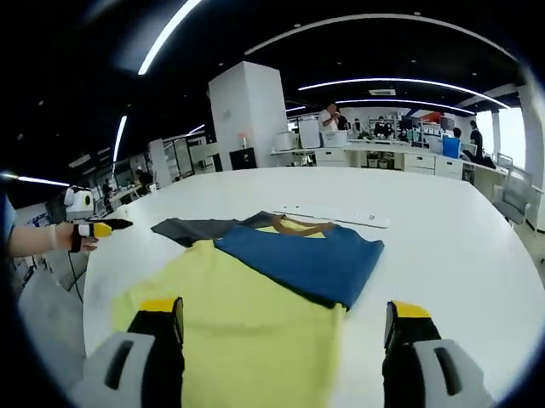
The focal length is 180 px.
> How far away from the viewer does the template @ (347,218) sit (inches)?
15.1
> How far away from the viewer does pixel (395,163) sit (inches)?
139.2
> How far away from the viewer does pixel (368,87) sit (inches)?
152.8
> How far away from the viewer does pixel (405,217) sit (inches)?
13.6
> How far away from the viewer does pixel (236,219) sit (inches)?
18.5
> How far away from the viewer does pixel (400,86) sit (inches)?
127.6
